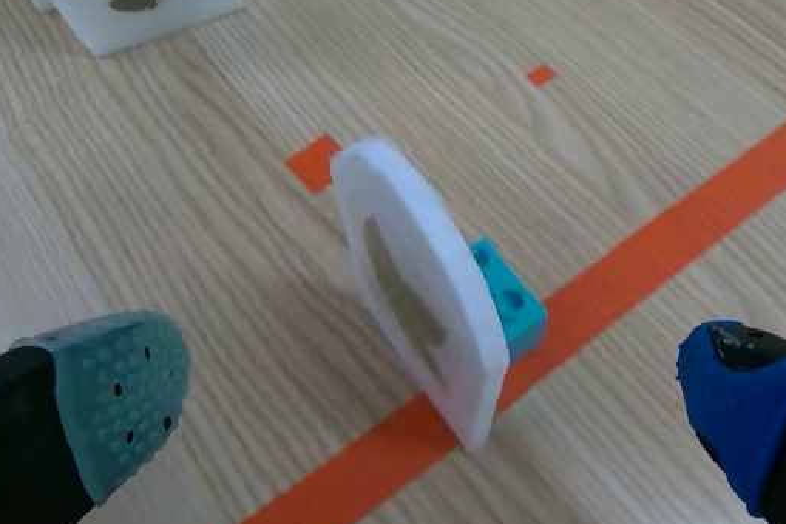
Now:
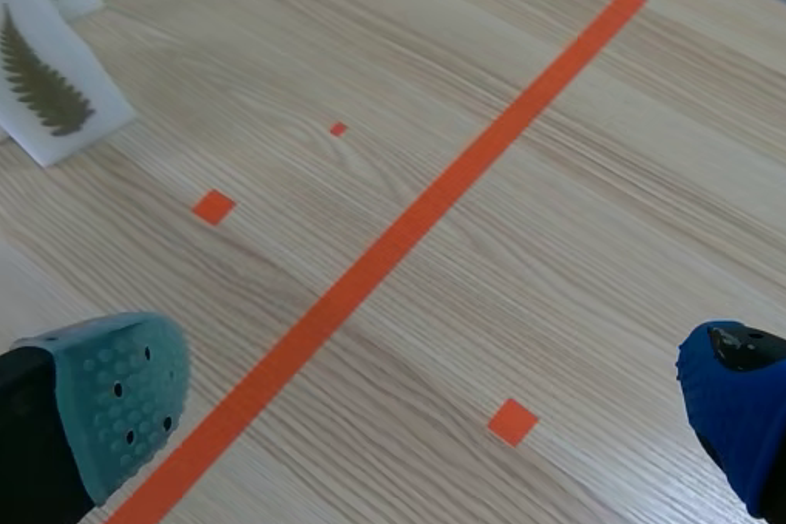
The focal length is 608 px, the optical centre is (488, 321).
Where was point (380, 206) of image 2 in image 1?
[592, 216]
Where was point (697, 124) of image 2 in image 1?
out of view
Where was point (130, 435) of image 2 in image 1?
on the gripper
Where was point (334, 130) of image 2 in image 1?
[534, 76]
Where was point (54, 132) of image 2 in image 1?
[115, 2]
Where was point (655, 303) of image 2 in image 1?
out of view
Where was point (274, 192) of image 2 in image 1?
[419, 156]
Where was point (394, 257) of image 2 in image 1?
[603, 314]
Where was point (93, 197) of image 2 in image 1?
[147, 111]
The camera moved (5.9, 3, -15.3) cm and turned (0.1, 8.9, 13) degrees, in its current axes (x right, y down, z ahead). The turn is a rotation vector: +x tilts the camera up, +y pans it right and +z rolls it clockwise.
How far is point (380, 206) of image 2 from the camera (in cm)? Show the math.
Match in image 1: (592, 216)
Lens distortion: small
With the camera's turn undone = (592, 216) rotated by (-0.1, -8.9, -13) degrees = (472, 208)
Parallax in x = 472 - 380 = 92 px
Pixels from centre = 472 - 488 = -16 px
Depth = (focal length × move right - pixels from centre × move ahead) / parallax = (608 × 5.9 - (-16) × (-15.3)) / 92 = (3587.2 - 244.8) / 92 = 3342.4 / 92 = 36.3 cm
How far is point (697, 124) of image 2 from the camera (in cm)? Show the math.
Match in image 1: out of view, so can't triangulate
Estimated depth ≈ 39.7 cm
